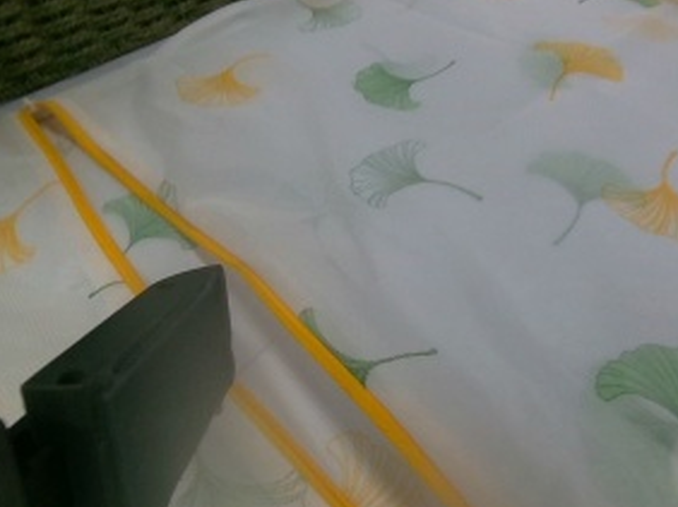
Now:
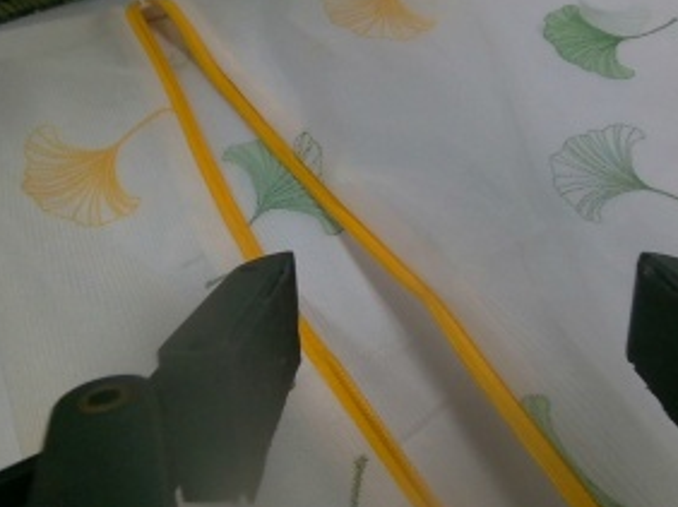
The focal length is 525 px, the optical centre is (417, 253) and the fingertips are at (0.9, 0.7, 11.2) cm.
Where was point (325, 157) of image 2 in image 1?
[179, 194]
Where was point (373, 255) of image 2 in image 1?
[217, 257]
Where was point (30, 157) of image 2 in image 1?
out of view
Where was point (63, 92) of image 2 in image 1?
out of view
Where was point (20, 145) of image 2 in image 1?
out of view
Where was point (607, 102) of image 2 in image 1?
[398, 126]
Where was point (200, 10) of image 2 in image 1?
[81, 107]
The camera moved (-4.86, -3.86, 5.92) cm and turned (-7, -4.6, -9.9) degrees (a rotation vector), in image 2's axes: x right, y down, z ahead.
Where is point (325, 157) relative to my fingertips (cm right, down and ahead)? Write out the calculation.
Match in image 1: (179, 194)
Lens distortion: small
With the camera's turn undone = (179, 194) rotated by (7, 4.6, 9.9) degrees = (242, 94)
Parallax in x = 242 - 325 = -83 px
Pixels from centre = 242 - 417 = -175 px
Depth = (focal length * move right - pixels from centre * move ahead) / parallax = (525 * (-4.86) - (-175) * 5.92) / (-83) = (-2551.5 - (-1036)) / (-83) = -1515.5 / (-83) = 18.3 cm
Right of the camera = (x - centre x) * depth / focal length = (325 - 417) * 18.3 / 525 = -3.2 cm
Down from the camera = (y - centre y) * depth / focal length = (157 - 253) * 18.3 / 525 = -3.3 cm
From the fingertips = (right, down, depth) - fingertips = (-3.2, -3.3, 18.3) - (0.9, 0.7, 11.2) = (-4.1, -4.0, 7.1) cm
Would closing now pinch that exact spot? no
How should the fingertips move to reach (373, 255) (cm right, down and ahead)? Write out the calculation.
Match in image 1: (217, 257)
Lens distortion: small
With the camera's turn undone = (217, 257) rotated by (7, 4.6, 9.9) degrees = (270, 163)
Parallax in x = 270 - 373 = -103 px
Pixels from centre = 270 - 417 = -147 px
Depth = (focal length * move right - pixels from centre * move ahead) / parallax = (525 * (-4.86) - (-147) * 5.92) / (-103) = (-2551.5 - (-870.24)) / (-103) = -1681.26 / (-103) = 16.3 cm
Right of the camera = (x - centre x) * depth / focal length = (373 - 417) * 16.3 / 525 = -1.4 cm
Down from the camera = (y - centre y) * depth / focal length = (255 - 253) * 16.3 / 525 = 0.1 cm
From the fingertips = (right, down, depth) - fingertips = (-1.4, 0.1, 16.3) - (0.9, 0.7, 11.2) = (-2.3, -0.6, 5.1) cm
Would closing now pinch that exact spot? no
